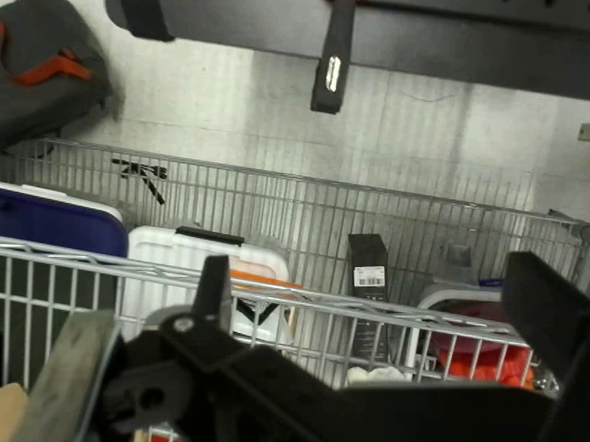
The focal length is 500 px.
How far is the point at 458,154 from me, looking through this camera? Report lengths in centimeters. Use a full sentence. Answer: The z-distance from the camera to the point at 458,154 is 108.8 cm.
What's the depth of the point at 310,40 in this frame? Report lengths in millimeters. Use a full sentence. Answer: Along the camera's viewing axis, the point at 310,40 is 338 mm out.
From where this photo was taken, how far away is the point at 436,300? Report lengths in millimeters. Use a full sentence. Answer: The depth of the point at 436,300 is 917 mm.
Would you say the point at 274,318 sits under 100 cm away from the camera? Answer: yes
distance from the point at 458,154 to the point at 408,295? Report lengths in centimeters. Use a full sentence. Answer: The direct distance between the point at 458,154 and the point at 408,295 works out to 32.8 cm.
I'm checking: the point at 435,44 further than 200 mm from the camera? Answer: yes
